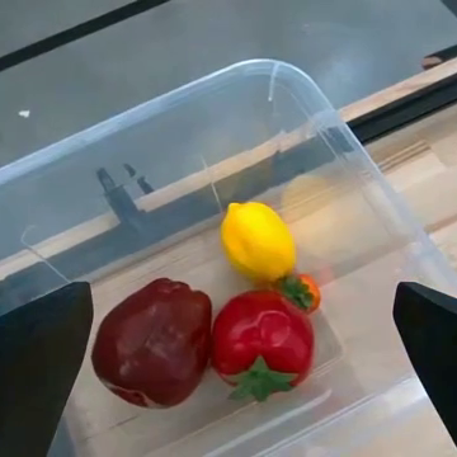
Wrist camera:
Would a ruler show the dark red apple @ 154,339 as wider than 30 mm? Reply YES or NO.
YES.

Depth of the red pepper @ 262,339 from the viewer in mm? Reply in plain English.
From the look of it, the red pepper @ 262,339 is 257 mm from the camera.

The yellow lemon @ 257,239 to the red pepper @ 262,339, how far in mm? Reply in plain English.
The real-world distance between the yellow lemon @ 257,239 and the red pepper @ 262,339 is approximately 74 mm.

